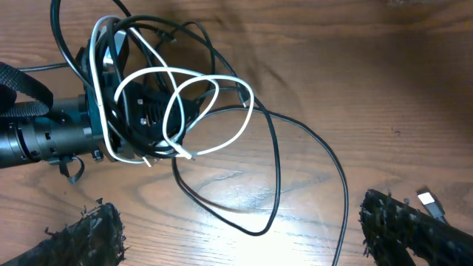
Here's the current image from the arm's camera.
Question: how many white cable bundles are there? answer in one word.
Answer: one

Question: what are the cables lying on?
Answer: a brown wooden surface

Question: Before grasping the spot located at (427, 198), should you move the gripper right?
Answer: Yes.

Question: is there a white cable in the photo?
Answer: yes, there is

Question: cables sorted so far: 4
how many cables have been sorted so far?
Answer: 4 cables have been sorted so far.

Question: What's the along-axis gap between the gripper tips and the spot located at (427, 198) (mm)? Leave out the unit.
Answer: 153

